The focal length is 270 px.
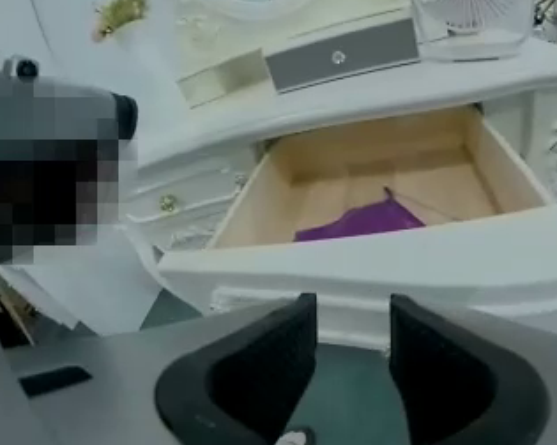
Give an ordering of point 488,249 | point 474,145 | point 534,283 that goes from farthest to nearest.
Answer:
1. point 474,145
2. point 488,249
3. point 534,283

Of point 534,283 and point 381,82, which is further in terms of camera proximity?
point 381,82

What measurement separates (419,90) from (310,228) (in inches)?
8.95

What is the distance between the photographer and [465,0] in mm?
193

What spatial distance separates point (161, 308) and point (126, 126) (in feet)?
4.604

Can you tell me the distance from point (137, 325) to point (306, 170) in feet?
4.234

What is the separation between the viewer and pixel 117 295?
3.999 feet

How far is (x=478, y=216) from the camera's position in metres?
0.254

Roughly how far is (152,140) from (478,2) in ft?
2.030

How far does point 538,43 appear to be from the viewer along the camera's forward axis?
205 mm

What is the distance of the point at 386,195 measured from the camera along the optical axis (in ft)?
1.137

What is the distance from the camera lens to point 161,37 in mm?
689

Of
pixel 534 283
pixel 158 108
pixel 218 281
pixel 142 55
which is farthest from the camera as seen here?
pixel 158 108

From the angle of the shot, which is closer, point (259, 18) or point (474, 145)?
point (474, 145)

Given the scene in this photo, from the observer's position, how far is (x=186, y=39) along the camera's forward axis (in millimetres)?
667

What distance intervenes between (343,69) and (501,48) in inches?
9.01

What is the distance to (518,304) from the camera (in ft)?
0.344

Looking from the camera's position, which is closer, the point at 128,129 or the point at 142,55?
the point at 128,129

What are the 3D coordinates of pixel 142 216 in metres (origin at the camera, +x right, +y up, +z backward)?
(-0.286, 0.005, -0.561)

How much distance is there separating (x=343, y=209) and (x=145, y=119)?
51.2cm

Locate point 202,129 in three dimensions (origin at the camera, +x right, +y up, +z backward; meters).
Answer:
(-0.130, 0.147, -0.429)

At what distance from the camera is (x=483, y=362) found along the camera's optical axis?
5.1cm

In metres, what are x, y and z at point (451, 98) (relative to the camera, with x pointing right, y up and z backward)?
(0.184, 0.131, -0.226)
